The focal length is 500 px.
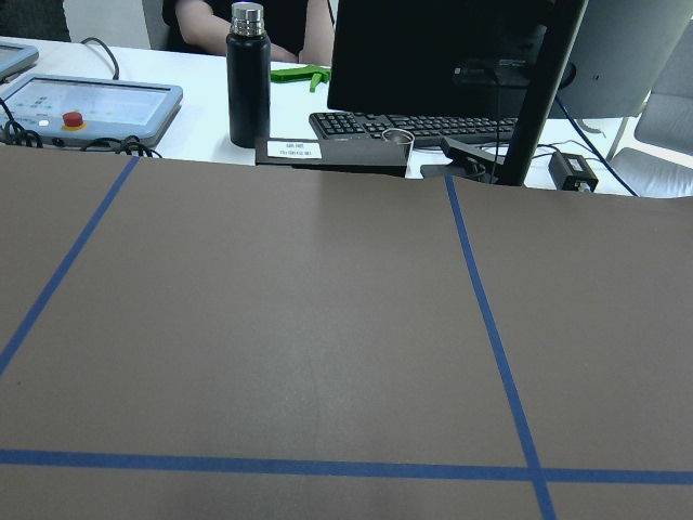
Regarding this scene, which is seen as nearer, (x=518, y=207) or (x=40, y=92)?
(x=518, y=207)

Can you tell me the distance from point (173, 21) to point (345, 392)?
1.270 meters

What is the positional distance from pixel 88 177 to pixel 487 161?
0.582 meters

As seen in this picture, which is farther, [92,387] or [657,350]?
[657,350]

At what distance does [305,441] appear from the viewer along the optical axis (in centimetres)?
35.5

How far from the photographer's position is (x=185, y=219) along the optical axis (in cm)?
53.3

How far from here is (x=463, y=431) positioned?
37.4 cm

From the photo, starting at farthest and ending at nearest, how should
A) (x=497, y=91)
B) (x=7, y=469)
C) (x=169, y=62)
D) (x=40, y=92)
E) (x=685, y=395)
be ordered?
1. (x=169, y=62)
2. (x=40, y=92)
3. (x=497, y=91)
4. (x=685, y=395)
5. (x=7, y=469)

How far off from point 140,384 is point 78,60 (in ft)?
3.181

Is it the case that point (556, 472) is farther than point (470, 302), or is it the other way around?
point (470, 302)

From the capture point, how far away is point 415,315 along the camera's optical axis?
461mm

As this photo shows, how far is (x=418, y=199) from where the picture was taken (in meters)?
0.612

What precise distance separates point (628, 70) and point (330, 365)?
0.670 metres

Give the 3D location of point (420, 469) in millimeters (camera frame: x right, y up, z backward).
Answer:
(51, -147, -348)

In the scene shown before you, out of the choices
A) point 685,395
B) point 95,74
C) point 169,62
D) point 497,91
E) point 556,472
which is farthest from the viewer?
point 169,62

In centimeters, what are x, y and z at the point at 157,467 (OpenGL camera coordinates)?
(-12.5, -13.8, -32.9)

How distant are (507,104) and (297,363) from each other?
542 millimetres

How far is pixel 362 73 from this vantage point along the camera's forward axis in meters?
0.675

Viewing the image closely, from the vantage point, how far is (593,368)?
1.426 feet

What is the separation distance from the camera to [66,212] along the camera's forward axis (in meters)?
0.520

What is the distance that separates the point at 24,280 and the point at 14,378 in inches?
4.36

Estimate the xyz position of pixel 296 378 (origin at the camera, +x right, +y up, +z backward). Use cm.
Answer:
(-4.0, -9.5, -39.4)

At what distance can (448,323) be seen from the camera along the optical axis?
45.8cm
